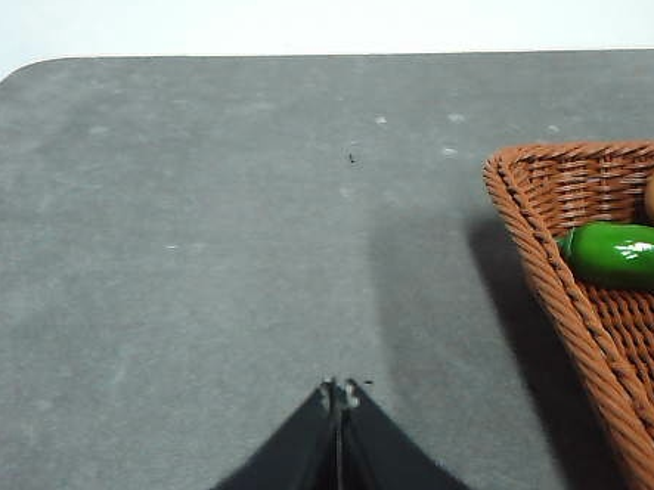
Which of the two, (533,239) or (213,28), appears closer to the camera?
(533,239)

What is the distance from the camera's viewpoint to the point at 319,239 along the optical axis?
16.32 inches

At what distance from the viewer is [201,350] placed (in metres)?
0.33

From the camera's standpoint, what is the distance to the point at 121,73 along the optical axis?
0.72 m

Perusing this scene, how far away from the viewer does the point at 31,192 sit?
0.47 metres

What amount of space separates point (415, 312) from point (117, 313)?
0.16 m

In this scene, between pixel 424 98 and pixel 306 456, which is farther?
pixel 424 98

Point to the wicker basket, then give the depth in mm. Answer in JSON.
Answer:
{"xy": [594, 369], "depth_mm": 219}

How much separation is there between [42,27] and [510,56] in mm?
507

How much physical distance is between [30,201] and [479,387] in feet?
1.08

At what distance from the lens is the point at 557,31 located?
0.76m

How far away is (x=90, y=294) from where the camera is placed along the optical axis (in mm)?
368

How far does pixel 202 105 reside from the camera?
0.62 m

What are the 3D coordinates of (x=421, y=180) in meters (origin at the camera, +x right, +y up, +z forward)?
(0.068, 0.046, 0.485)

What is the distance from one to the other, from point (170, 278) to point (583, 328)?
23.1 centimetres

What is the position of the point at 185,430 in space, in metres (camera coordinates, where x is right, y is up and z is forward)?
(-0.060, -0.078, 0.282)

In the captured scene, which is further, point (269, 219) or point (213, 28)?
point (213, 28)

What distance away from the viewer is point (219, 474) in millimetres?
262
